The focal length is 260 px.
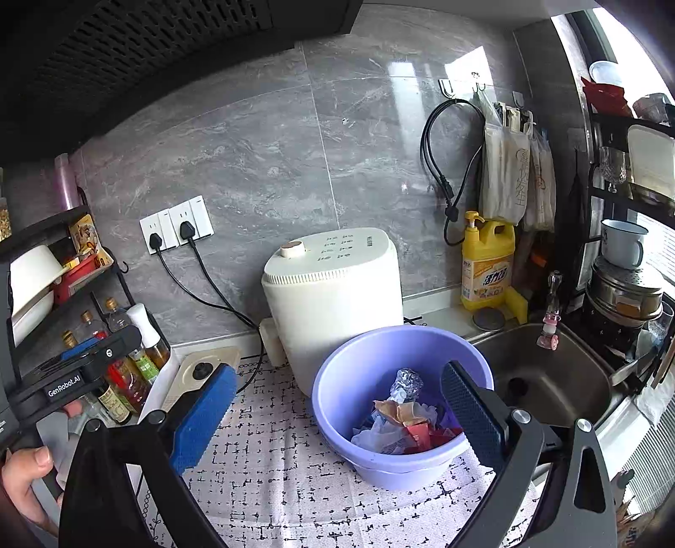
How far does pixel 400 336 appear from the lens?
13.28 inches

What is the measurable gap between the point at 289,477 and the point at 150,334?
1.527 feet

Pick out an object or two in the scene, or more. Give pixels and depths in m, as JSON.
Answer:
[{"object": "purple bucket", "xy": [338, 396], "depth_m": 0.311}]

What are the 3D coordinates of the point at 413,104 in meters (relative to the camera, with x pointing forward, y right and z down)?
(0.425, 0.160, -0.386)

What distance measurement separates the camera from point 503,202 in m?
0.458

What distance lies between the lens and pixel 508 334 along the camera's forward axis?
500 mm

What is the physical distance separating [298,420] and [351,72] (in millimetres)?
675

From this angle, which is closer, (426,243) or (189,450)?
(189,450)

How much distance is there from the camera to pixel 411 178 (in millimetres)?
497

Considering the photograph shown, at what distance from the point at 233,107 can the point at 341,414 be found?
0.572 meters

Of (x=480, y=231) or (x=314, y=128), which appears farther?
(x=480, y=231)

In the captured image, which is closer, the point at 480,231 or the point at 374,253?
the point at 374,253

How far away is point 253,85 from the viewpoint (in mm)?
376

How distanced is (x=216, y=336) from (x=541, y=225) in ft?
2.835

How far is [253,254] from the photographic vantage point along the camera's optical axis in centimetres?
53.1

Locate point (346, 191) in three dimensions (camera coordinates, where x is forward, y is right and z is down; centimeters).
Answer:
(49.9, 2.0, -19.7)

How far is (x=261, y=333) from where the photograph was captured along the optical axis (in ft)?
1.565

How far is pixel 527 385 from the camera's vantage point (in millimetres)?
480
